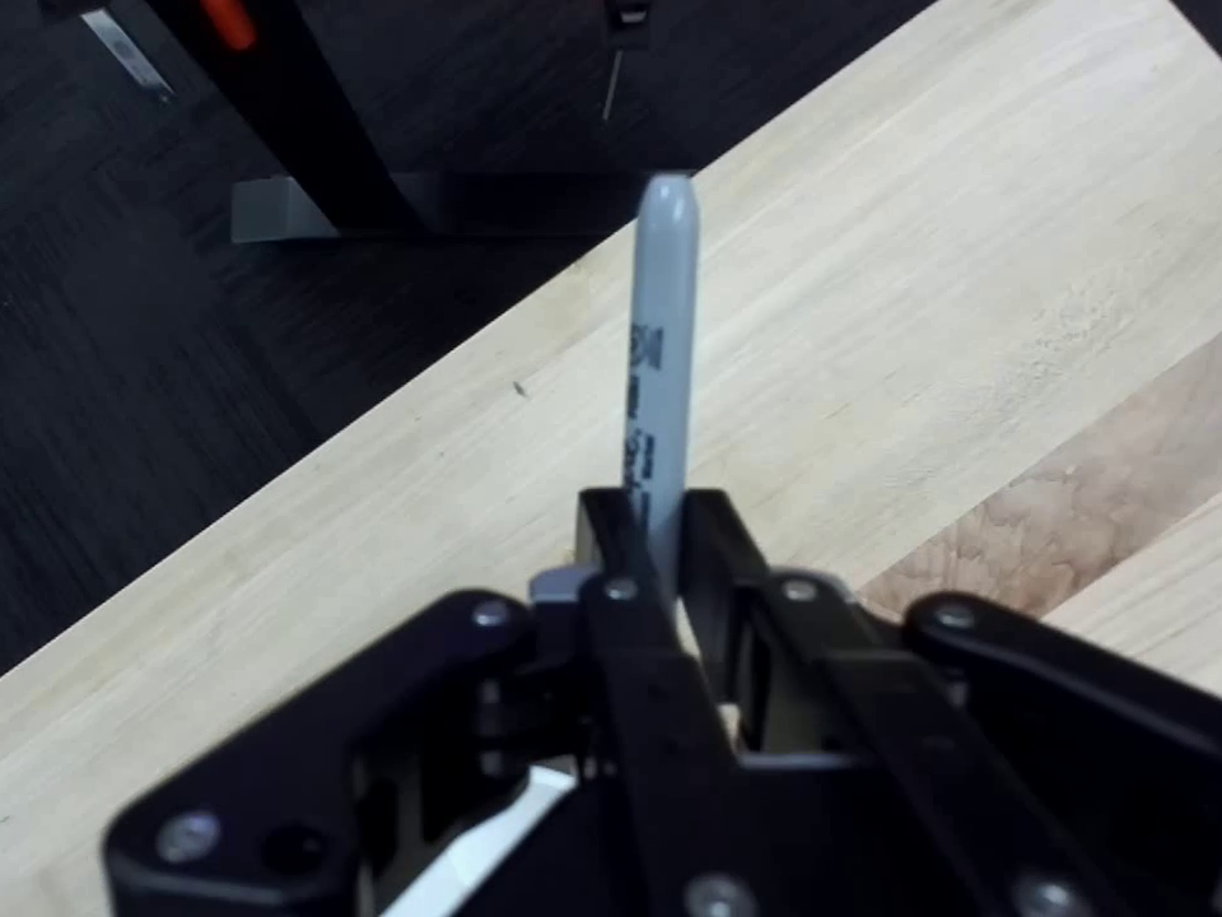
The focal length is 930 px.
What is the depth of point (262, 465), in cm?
125.7
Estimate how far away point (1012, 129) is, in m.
0.33
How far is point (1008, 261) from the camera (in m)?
0.33
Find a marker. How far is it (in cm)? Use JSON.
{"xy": [668, 214], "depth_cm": 16.5}
